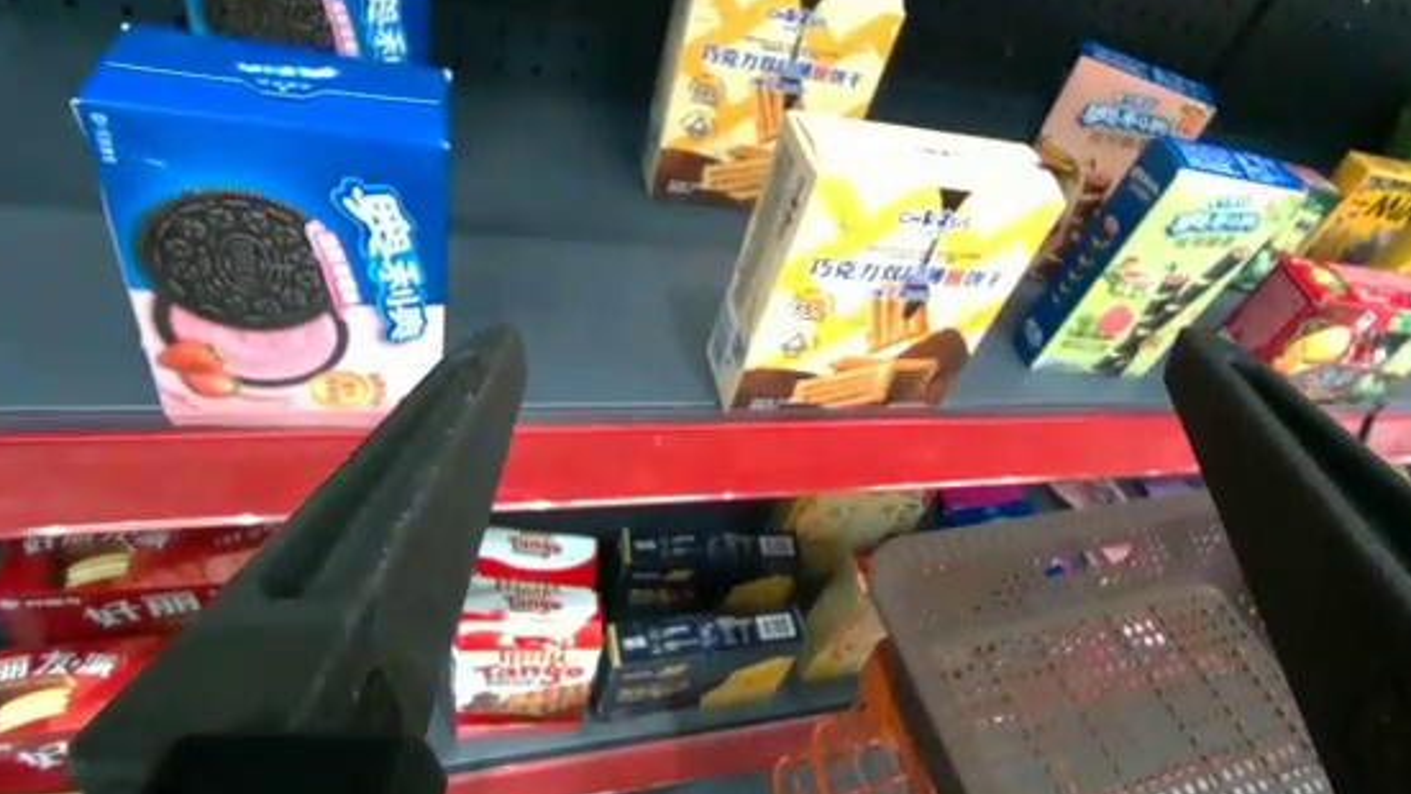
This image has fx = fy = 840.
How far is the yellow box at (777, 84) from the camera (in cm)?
48.1
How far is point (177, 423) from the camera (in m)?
0.296
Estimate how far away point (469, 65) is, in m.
0.521
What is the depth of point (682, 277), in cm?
45.1
